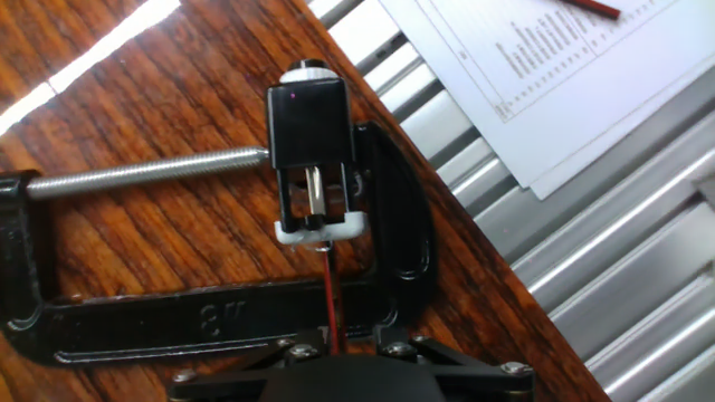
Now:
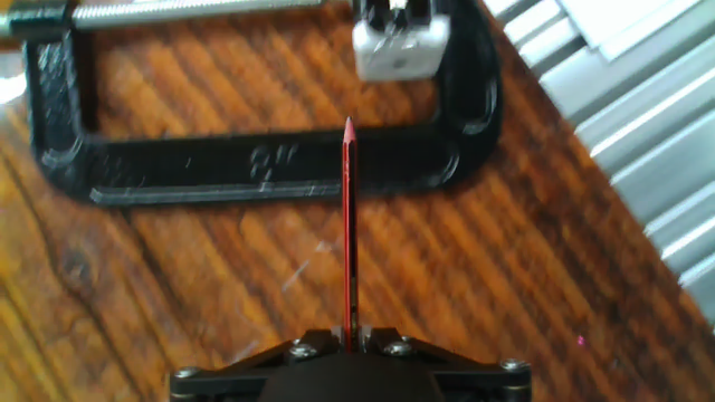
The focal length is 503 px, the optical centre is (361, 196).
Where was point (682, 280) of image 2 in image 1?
out of view
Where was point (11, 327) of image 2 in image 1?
out of view
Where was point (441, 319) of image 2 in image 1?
out of view
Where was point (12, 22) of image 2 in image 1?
out of view
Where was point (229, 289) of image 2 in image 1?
out of view
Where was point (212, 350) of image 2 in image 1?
out of view
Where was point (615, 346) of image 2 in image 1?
out of view
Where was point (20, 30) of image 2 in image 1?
out of view
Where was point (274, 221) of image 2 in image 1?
out of view
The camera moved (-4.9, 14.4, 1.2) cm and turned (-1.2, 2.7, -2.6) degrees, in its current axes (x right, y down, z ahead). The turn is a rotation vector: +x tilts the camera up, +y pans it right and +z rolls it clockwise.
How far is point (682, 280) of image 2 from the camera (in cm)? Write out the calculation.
Match in image 1: out of view, so can't triangulate
Depth by eye ≈ 31.8 cm
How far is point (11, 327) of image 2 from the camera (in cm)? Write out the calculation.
Match in image 1: out of view, so can't triangulate
Depth by eye ≈ 32.3 cm
